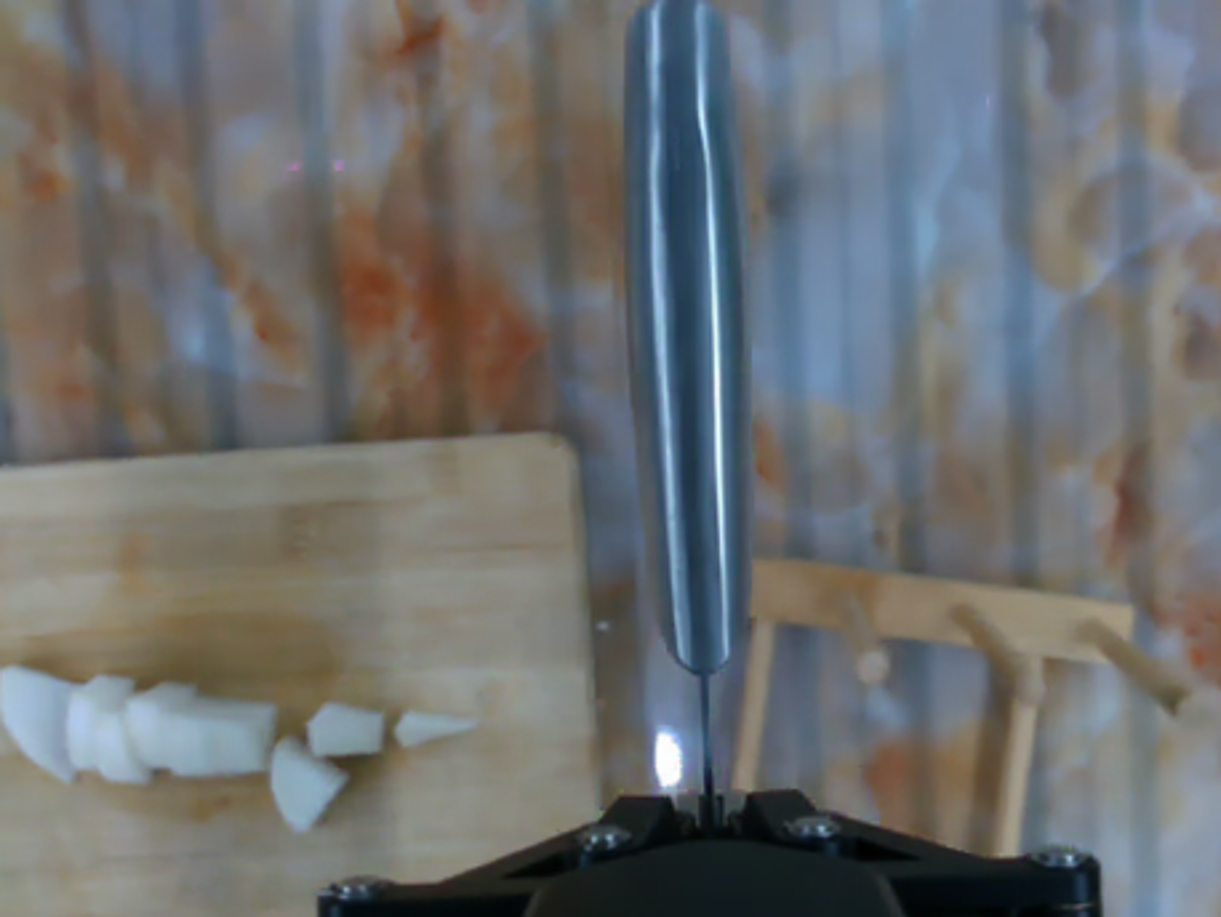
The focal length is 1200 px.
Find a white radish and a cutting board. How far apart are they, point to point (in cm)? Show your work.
White radish: at (310, 777), depth ≈ 40.8 cm
Cutting board: at (355, 574), depth ≈ 41.8 cm
Gap across the image ≈ 6.9 cm
Depth gap = 41.8 - 40.8 = 1.0 cm
Distance = √(gap across the image² + depth gap²) = √(6.9² + 1.0²) = 7.0 cm
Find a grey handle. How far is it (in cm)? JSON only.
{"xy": [683, 131], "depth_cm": 16.1}
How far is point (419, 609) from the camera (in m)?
0.419
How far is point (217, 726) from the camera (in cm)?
39.9
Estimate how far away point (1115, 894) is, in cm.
44.6
